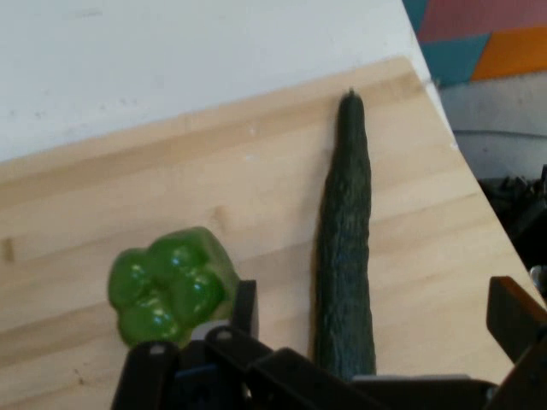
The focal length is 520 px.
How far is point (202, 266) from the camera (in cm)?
28.8
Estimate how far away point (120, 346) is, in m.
0.34
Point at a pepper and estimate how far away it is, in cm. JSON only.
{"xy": [175, 285], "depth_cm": 27.9}
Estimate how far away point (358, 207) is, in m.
0.34
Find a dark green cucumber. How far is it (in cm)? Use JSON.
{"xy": [344, 342], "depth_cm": 30.3}
